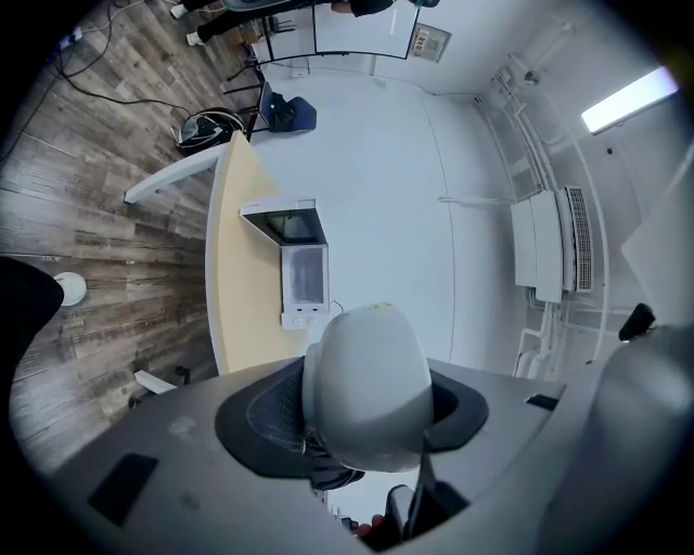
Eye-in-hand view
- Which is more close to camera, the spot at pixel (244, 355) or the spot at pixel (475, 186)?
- That's the spot at pixel (244, 355).
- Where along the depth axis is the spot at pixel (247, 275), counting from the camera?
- Depth: 0.50 m.
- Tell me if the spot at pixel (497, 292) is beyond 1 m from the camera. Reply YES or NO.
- YES
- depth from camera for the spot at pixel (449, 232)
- The camera is 1.37 m from the spot at pixel (449, 232).
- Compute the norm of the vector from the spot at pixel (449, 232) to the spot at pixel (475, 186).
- roughly 0.68 m
